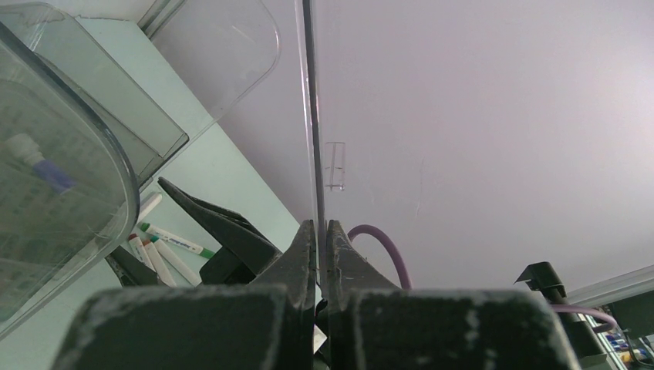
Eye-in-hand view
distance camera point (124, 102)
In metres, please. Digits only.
0.353

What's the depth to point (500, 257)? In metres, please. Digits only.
0.749

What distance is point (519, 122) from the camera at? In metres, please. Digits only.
0.628

